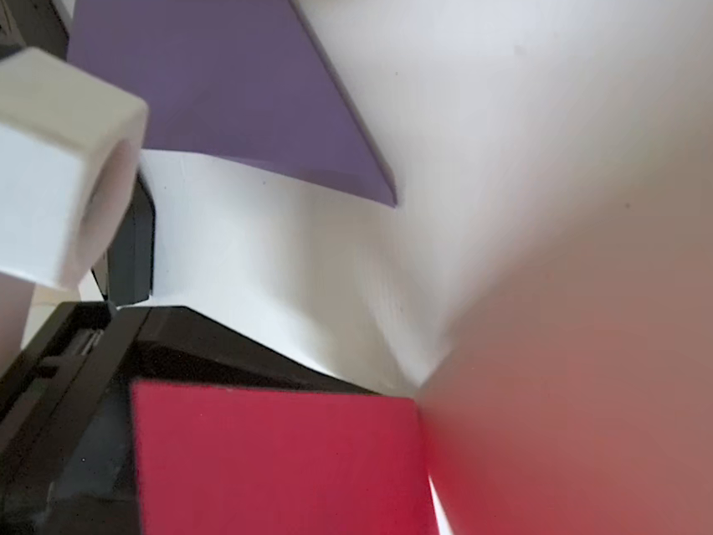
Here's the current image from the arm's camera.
Question: closer one? the spot at (571, 232) / the spot at (654, 38)
Answer: spot at (654, 38)

Question: How far from the camera would you say the spot at (592, 124) is, in cm? Just the number.
Answer: 9.9

Question: From this vantage point, how far off is the spot at (373, 378), in cm? Just the number.
Answer: 18.7

